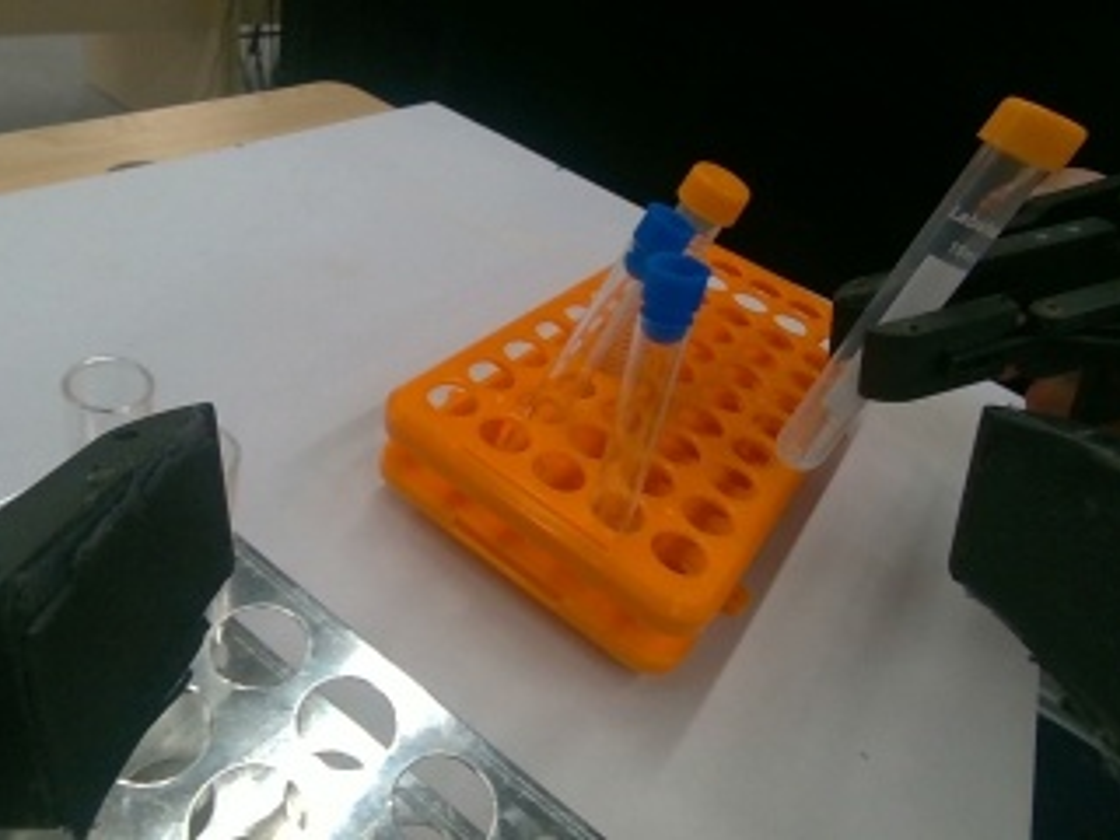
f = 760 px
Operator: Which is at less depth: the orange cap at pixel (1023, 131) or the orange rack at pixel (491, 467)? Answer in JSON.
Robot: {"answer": "orange cap"}
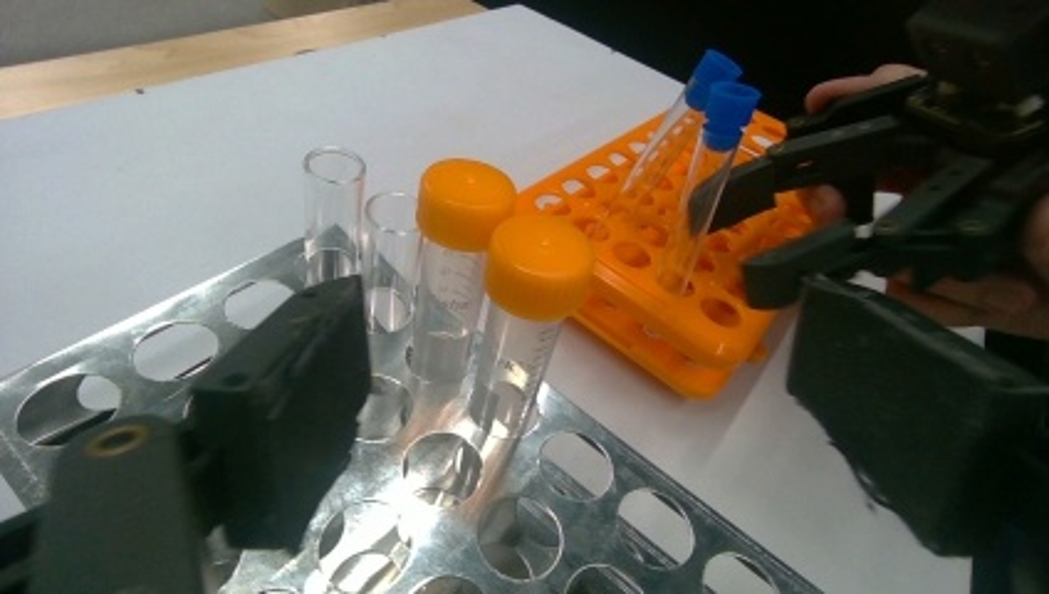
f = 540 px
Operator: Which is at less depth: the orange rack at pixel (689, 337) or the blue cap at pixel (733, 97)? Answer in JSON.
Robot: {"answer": "blue cap"}
